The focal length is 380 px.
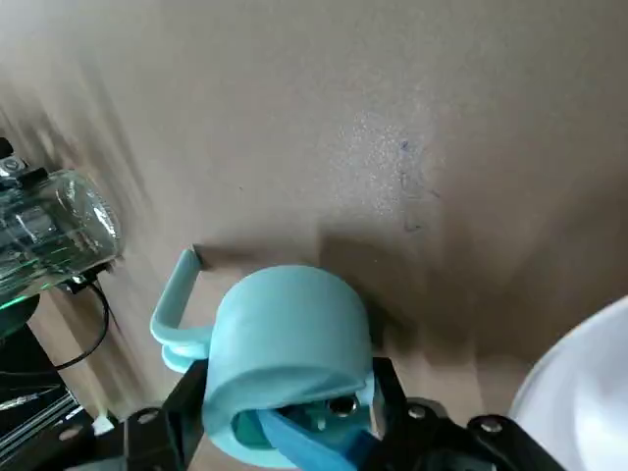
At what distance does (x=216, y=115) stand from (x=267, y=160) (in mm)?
33

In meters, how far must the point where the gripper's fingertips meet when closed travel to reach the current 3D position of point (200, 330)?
0.043

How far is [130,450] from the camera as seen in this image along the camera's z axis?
87mm

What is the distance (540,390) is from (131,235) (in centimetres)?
28.4

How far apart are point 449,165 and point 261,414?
98 mm

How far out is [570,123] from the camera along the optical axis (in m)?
0.088

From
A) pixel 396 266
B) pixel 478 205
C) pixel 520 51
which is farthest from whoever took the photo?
pixel 396 266

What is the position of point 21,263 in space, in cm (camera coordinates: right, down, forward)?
(-22.1, 2.0, 28.3)

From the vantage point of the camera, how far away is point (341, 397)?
0.124 metres

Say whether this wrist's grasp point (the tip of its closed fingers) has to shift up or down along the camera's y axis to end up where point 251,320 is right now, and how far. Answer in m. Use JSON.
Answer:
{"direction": "up", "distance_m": 0.026}

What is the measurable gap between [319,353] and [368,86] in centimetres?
8.4

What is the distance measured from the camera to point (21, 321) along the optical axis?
378mm

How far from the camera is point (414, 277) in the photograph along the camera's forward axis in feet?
0.451

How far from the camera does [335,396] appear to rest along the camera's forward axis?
122mm

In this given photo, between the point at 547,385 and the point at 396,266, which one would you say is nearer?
the point at 547,385

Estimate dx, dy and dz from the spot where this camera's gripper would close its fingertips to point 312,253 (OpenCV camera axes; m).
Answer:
(0.007, -0.047, 0.012)

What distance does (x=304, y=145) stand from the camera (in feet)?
0.469

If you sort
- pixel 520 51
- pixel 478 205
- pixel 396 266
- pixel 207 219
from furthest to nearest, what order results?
1. pixel 207 219
2. pixel 396 266
3. pixel 478 205
4. pixel 520 51

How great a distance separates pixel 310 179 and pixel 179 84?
3.22 inches

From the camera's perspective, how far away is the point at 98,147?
26.3cm

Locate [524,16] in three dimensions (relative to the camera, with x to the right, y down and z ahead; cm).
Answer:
(4.7, -5.0, 8.5)

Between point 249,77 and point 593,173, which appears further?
point 249,77

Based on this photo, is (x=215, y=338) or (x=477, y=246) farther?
(x=215, y=338)

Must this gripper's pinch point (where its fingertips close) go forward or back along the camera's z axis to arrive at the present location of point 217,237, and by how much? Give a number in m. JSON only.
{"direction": "forward", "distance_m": 0.058}

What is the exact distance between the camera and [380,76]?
0.112 m

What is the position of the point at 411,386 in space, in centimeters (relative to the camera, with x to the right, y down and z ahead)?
(4.2, 6.5, 16.4)

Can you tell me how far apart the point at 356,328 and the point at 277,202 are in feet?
0.213
